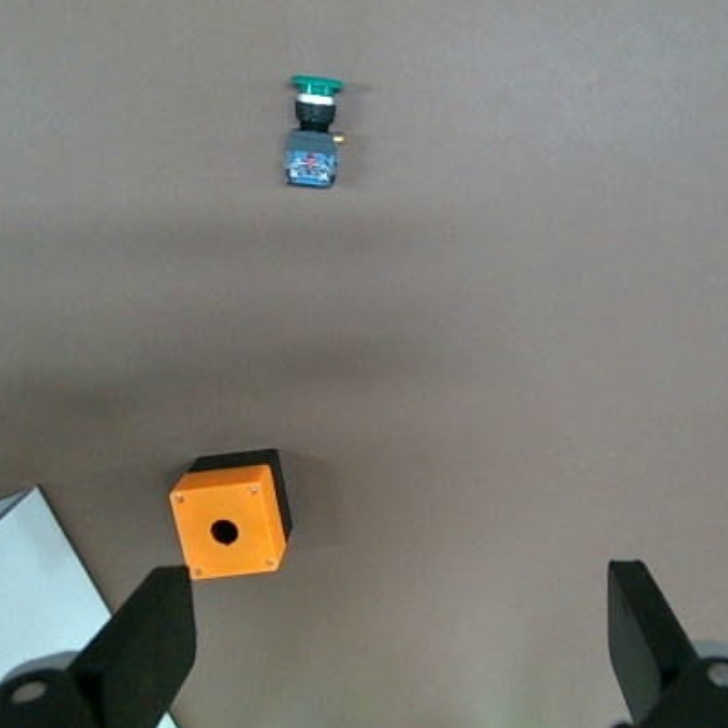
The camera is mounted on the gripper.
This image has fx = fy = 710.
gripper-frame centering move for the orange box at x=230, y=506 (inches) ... left by 6.0 and down by 5.1
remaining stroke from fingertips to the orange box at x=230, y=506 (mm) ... 371
